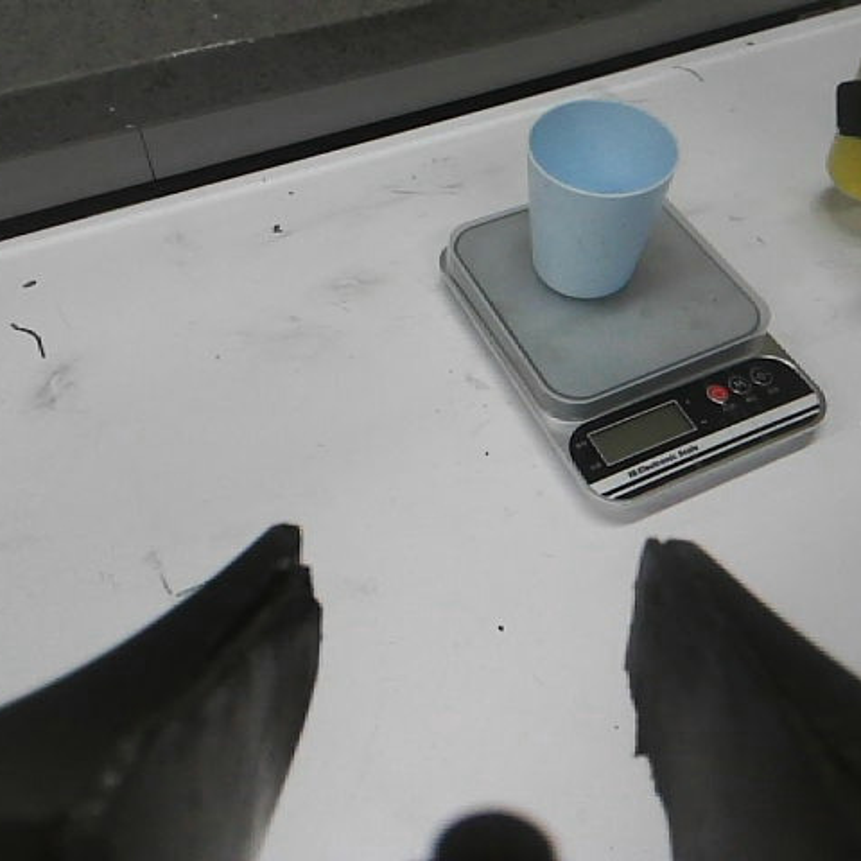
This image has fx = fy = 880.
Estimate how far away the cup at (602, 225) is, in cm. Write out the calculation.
True size ≈ 10.1 cm
Edge pixels: (602, 101), (602, 296)
Size in pixels = 296 - 101 = 195 px
Depth = focal length × true size / size in pixels = 880 × 10.1 / 195 = 45.6 cm
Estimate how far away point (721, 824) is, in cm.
9.2
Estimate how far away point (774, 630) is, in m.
0.092
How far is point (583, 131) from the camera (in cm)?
46.3
